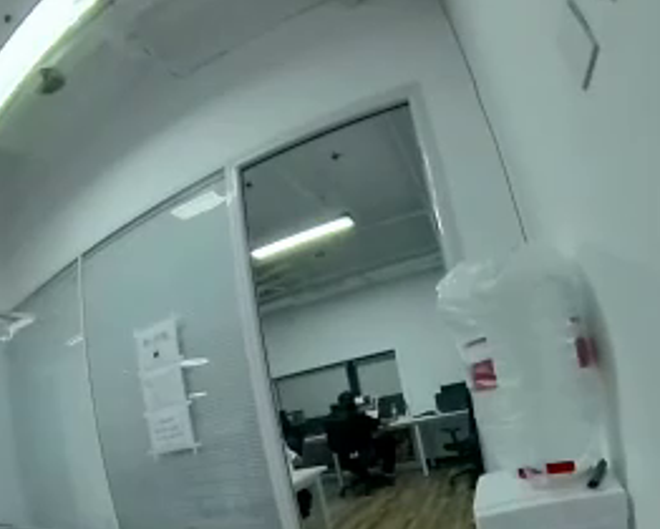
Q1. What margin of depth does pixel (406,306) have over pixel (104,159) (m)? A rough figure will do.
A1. 1.7 m

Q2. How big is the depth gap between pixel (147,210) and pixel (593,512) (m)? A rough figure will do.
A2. 1.9 m

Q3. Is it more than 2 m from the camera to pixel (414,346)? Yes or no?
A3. Yes

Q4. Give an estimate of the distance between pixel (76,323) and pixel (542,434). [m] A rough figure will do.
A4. 2.8 m

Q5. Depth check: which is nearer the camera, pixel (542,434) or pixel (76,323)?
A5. Pixel (542,434)

